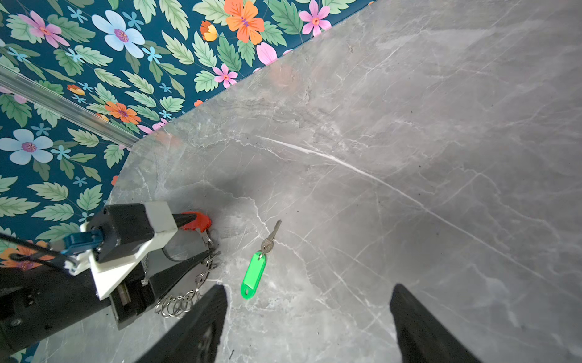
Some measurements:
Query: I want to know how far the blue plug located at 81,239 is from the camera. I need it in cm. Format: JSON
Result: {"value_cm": 17.4}
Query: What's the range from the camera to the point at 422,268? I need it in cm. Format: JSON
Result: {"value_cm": 15.8}
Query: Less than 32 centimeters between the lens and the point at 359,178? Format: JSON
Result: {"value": true}
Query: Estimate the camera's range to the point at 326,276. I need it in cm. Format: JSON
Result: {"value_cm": 19.9}
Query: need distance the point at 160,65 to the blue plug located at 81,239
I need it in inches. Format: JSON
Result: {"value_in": 18.5}
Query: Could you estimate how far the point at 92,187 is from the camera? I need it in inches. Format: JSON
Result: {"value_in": 26.7}
